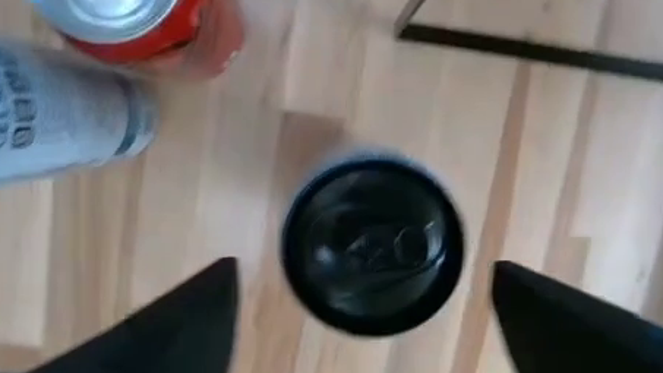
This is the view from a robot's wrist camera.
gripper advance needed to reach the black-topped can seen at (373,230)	2.9 cm
